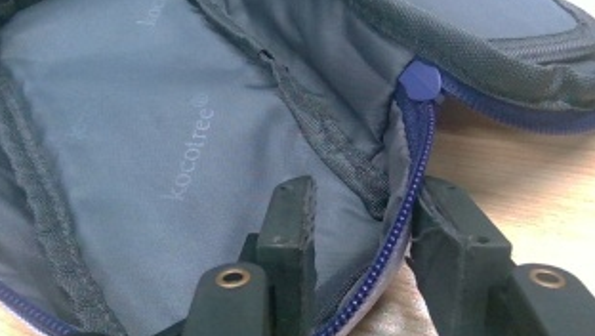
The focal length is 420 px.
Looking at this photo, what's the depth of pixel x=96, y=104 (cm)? 17.4 centimeters.
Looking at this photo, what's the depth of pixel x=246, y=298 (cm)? 6.6 centimeters.
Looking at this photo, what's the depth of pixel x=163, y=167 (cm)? 14.4 centimeters.
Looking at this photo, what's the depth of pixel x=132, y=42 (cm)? 19.0 centimeters.
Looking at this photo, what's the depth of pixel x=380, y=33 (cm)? 11.5 centimeters.
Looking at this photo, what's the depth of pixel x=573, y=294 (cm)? 6.0 centimeters.
